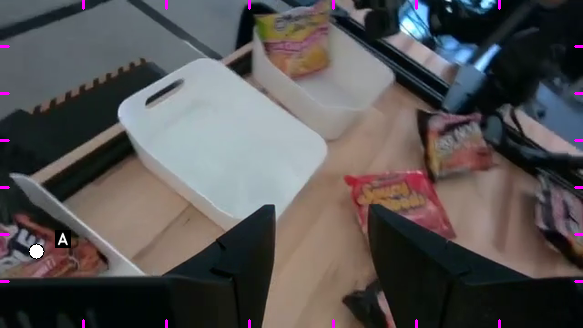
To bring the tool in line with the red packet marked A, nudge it left.
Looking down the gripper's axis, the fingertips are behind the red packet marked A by 8.6 cm.
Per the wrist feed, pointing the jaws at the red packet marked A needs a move down.
